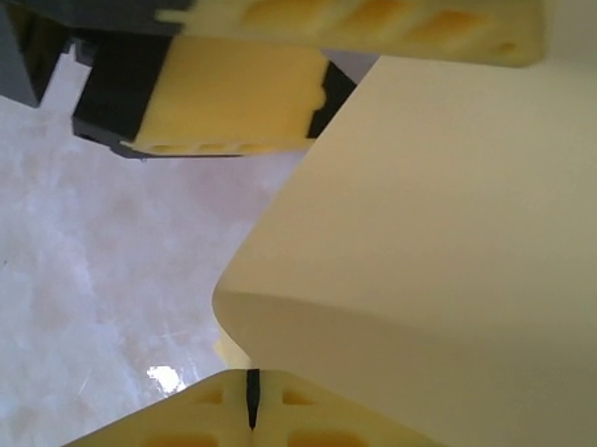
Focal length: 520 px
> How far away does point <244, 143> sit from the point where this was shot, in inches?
approx. 5.4 inches
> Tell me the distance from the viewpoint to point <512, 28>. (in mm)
approx. 65 millimetres
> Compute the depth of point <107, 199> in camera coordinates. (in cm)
approx. 21.3 centimetres
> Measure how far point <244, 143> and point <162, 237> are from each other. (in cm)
approx. 7.8 centimetres
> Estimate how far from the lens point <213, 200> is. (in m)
approx. 0.195 metres
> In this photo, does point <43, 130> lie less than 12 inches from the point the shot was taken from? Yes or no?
yes
